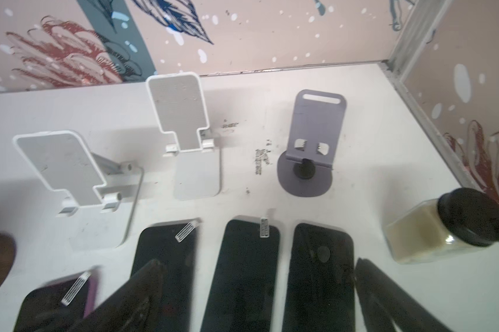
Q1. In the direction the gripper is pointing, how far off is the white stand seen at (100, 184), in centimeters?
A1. About 13.2 cm

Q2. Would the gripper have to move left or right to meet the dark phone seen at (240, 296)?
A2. Left

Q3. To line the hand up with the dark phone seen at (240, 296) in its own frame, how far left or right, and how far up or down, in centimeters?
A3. 1.9 cm left, 13.6 cm down

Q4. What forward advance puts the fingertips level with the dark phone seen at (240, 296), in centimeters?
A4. About 6.5 cm

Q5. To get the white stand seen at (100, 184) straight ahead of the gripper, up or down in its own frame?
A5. Down

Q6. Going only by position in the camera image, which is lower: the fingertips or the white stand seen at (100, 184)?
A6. The fingertips

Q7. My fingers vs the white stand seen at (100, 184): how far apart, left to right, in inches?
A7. 7.3 in left

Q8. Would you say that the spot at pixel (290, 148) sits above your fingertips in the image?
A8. Yes

